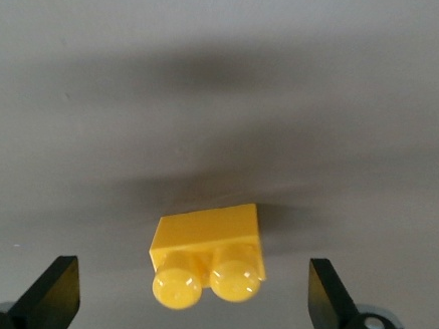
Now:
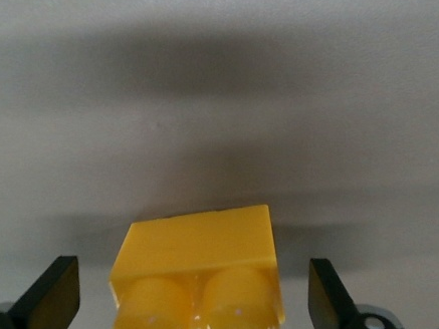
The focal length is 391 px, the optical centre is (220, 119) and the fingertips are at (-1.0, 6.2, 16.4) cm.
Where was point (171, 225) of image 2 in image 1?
[189, 217]
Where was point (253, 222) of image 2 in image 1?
[245, 214]
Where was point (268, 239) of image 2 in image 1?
[254, 224]
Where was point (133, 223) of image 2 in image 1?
[162, 216]
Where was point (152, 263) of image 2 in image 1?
[177, 242]
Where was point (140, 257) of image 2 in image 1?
[168, 237]
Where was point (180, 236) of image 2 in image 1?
[195, 226]
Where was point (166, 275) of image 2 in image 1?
[186, 249]
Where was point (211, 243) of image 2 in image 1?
[216, 229]
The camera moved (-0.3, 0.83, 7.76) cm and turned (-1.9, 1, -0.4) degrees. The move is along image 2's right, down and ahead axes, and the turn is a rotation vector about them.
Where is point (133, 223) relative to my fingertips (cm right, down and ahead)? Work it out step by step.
Match in image 1: (162, 216)
Lens distortion: small
Without the rotation = (162, 216) rotated by (1.9, -1, 0.4) degrees = (155, 202)
Shift in x = 155 − 133 = 22 px
Pixels from centre = 155 − 220 = -65 px
Depth = (focal length × move right − pixels from centre × move ahead) ÷ shift = (391 × (-0.3) − (-65) × 7.76) ÷ 22 = (-117.3 − (-504.4)) ÷ 22 = 387.1 ÷ 22 = 17.6 cm
Right of the camera = (x − centre x) × depth ÷ focal length = (133 − 220) × 17.6 ÷ 391 = -3.9 cm
Down from the camera = (y − centre y) × depth ÷ focal length = (223 − 119) × 17.6 ÷ 391 = 4.7 cm
From the fingertips = (right, down, depth) − fingertips = (-3.9, 4.7, 17.6) − (-1.0, 6.2, 16.4) = (-2.9, -1.5, 1.2) cm
Is that point where the fingertips would close? maybe
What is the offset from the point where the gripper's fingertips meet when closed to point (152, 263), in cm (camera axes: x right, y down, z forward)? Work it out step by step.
Match in image 1: (177, 242)
Lens distortion: small
Without the rotation = (177, 242) rotated by (1.9, -1, 0.4) degrees = (170, 228)
Shift in y = 228 − 263 = -35 px
Pixels from centre = 228 − 119 = 109 px
Depth = (focal length × move down − pixels from centre × move ahead) ÷ shift = (391 × 0.83 − 109 × 7.76) ÷ (-35) = (324.53 − 845.84) ÷ (-35) = -521.31 ÷ (-35) = 14.9 cm
Right of the camera = (x − centre x) × depth ÷ focal length = (152 − 220) × 14.9 ÷ 391 = -2.6 cm
Down from the camera = (y − centre y) × depth ÷ focal length = (263 − 119) × 14.9 ÷ 391 = 5.5 cm
From the fingertips = (right, down, depth) − fingertips = (-2.6, 5.5, 14.9) − (-1.0, 6.2, 16.4) = (-1.6, -0.7, -1.5) cm
Is that point where the fingertips would close? yes
